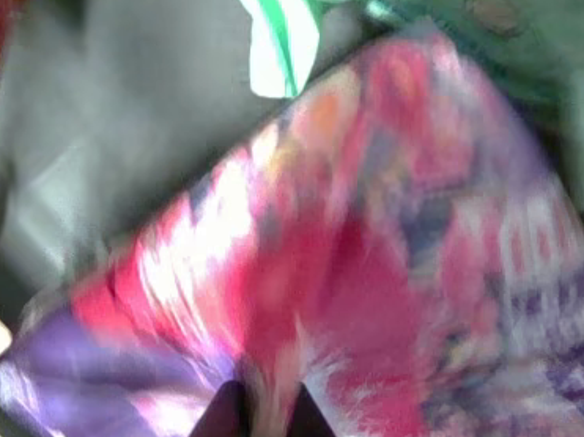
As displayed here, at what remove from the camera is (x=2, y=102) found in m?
0.143

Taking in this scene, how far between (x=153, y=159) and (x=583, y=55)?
0.341 feet

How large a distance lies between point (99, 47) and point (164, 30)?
0.063ft

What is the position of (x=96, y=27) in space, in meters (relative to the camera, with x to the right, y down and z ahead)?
(-0.051, -0.050, 0.131)

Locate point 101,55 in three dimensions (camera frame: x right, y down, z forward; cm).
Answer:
(-5.1, -4.3, 13.4)

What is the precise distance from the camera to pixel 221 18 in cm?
12.5

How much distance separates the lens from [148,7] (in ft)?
0.417

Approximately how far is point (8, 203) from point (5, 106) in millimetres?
30

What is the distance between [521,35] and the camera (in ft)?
0.256

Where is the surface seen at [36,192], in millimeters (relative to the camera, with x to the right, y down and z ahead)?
(-78, -8, 151)

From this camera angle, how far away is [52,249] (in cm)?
15.7

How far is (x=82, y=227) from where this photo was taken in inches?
6.02

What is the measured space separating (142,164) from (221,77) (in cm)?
3.4

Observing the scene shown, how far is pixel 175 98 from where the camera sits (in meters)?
0.134

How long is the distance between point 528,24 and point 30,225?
143mm

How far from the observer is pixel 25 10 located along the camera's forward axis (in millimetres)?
133

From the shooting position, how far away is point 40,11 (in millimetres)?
133

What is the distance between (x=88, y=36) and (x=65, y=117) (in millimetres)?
24
